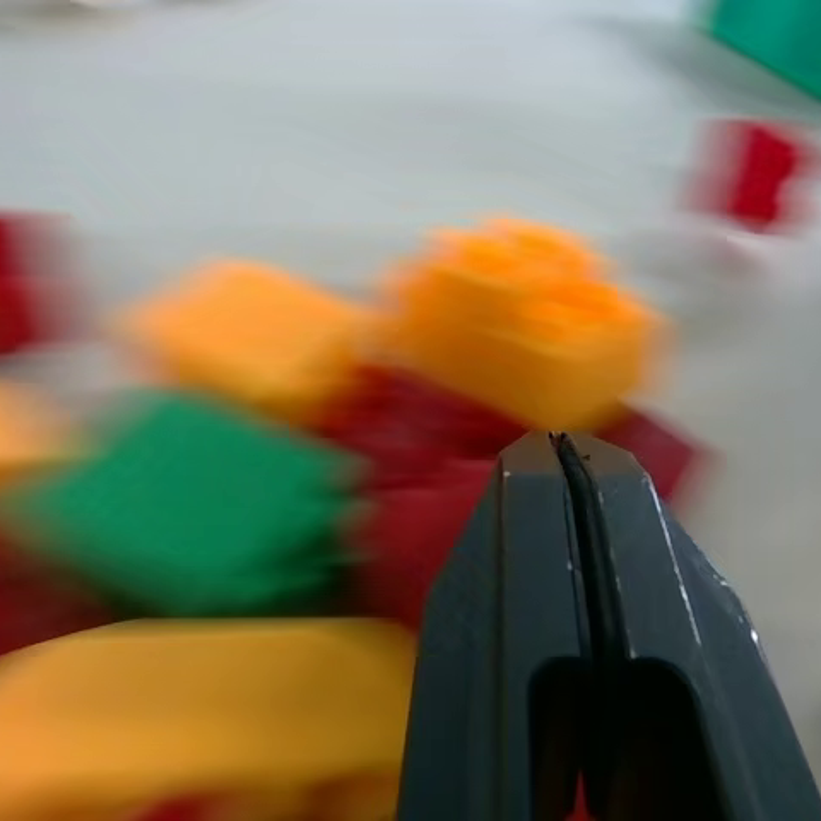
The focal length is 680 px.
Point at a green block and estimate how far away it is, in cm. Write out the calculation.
Location: (206, 512)
Edge pixels: (75, 466), (339, 569)
Size in the image = √((339 - 75)² + (569 - 466)²) = 283 px
Physical size ≈ 4.8 cm
Distance from the camera = focal length · physical size / size in the image = 680 · 4.8 / 283 = 11.5 cm
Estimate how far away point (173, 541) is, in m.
0.106
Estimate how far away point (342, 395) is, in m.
0.141
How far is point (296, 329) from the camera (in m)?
0.146
